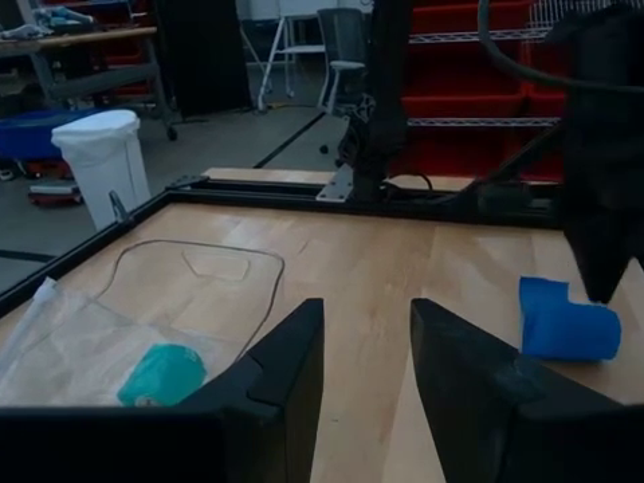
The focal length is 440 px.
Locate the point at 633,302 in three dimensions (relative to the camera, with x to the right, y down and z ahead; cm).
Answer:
(34.0, 6.7, 46.2)

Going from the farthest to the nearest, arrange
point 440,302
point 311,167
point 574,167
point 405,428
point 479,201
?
point 311,167, point 479,201, point 440,302, point 405,428, point 574,167

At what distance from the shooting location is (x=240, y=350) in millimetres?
445

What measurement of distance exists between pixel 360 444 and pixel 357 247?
31.3 centimetres

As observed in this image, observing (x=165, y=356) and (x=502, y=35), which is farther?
(x=502, y=35)

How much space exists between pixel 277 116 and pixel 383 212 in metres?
4.267

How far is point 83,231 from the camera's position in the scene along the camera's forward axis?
2683 mm

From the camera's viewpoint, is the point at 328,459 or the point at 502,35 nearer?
the point at 328,459

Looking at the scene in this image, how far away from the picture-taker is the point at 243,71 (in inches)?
195.22

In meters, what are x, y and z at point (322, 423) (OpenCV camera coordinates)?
(0.001, 0.151, 0.359)

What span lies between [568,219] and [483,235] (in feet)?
0.955

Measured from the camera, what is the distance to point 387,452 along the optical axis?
331 millimetres

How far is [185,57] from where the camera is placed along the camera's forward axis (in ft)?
14.932

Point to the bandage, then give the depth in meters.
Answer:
(566, 329), 0.371 meters

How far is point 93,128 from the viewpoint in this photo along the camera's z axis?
2.259m

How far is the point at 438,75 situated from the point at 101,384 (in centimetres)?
212.8

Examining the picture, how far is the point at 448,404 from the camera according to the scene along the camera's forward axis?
8.2cm

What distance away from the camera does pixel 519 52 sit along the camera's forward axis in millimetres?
1929
